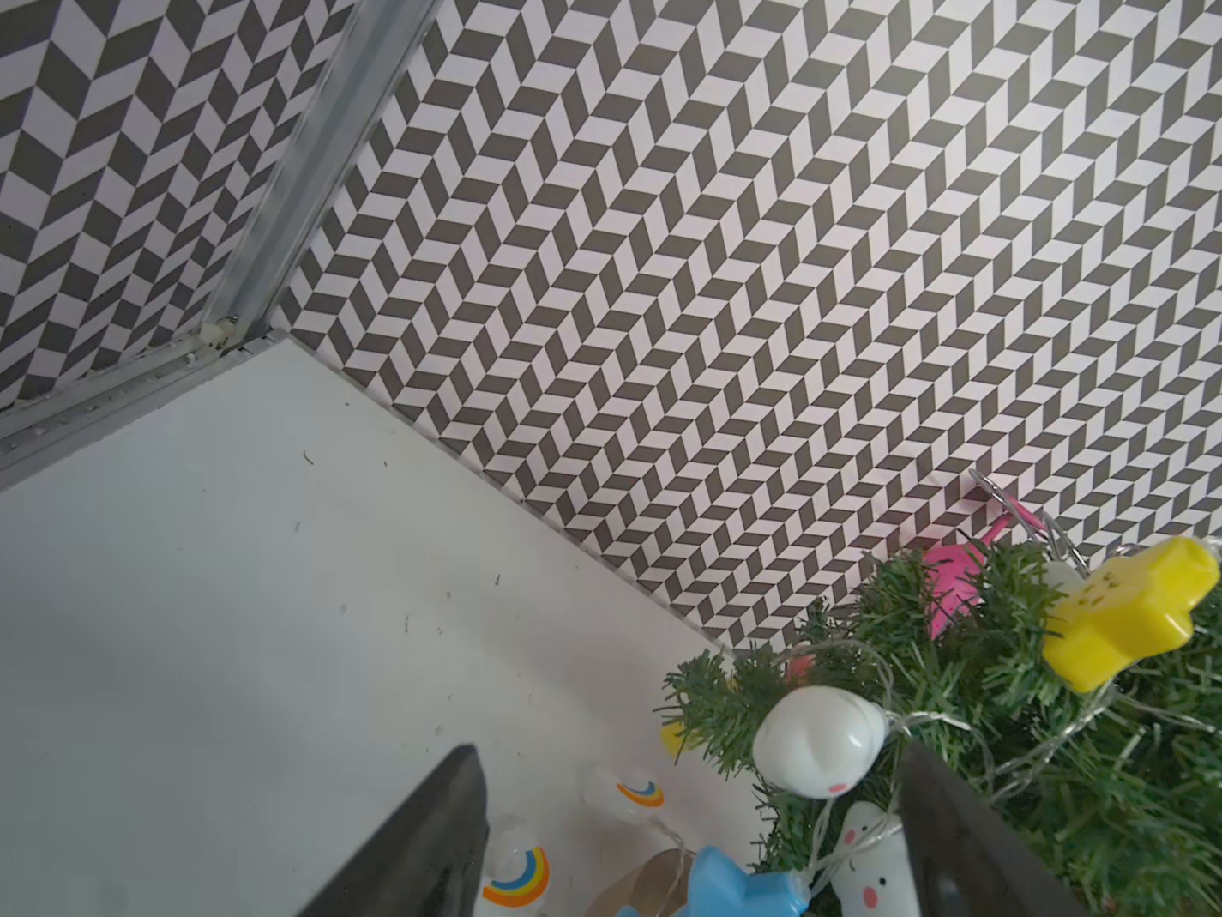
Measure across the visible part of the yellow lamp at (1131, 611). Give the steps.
Actual size ≈ 3.6 cm
Edge pixels: (1107, 561), (1153, 655)
Size in pixels = √((1153 − 1107)² + (655 − 561)²) = 105 px
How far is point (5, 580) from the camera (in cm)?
26.6
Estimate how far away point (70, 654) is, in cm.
26.4
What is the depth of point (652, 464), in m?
0.578
